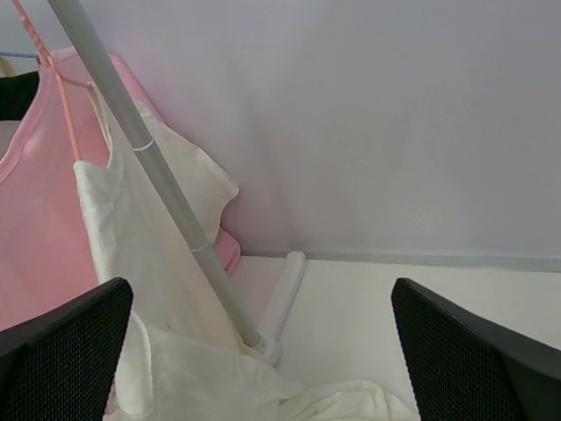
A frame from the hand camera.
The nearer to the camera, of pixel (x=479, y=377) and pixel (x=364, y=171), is pixel (x=479, y=377).
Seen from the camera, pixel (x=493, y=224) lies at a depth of 672 mm.
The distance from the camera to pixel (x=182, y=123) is 670 mm.
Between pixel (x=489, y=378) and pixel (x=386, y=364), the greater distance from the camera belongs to pixel (x=386, y=364).
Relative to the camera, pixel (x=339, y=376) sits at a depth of 620 mm.
